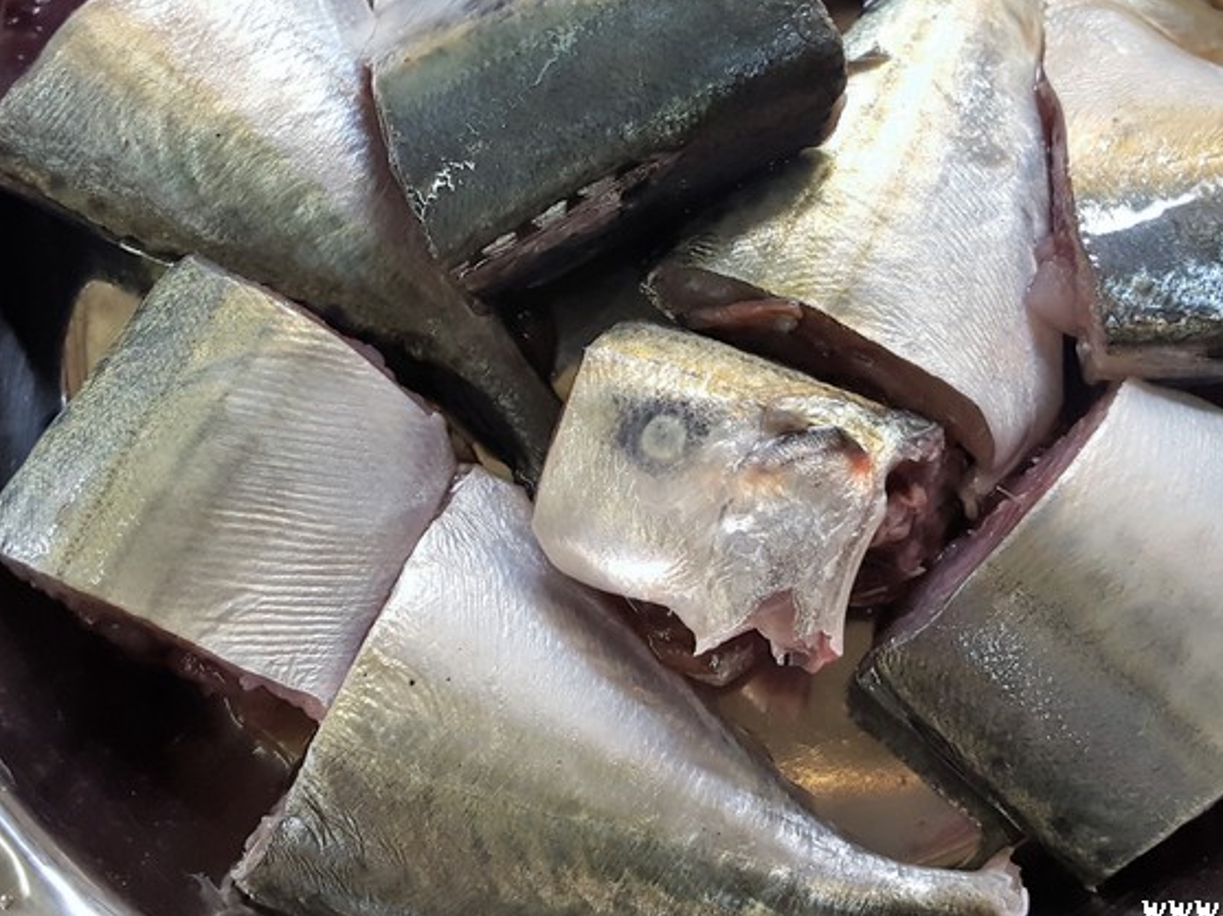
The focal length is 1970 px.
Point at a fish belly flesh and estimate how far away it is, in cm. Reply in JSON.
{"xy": [229, 488], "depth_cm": 26.7}
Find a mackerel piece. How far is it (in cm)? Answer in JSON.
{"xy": [916, 200], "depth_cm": 27.6}
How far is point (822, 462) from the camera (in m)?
0.250
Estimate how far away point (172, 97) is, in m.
0.279
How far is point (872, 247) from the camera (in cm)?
27.3
